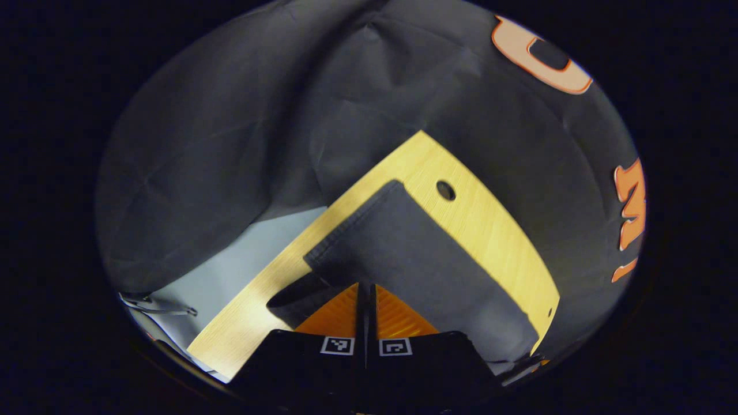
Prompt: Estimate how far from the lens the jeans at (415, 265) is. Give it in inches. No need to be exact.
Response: about 11 inches

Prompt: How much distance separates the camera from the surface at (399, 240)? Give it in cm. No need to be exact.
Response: about 29 centimetres

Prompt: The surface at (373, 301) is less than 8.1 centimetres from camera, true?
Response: no

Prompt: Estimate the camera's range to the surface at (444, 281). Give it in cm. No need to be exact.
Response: about 28 centimetres

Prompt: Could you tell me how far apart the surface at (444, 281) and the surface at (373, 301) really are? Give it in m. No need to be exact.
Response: about 0.22 metres

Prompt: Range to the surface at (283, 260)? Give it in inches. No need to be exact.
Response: about 9 inches

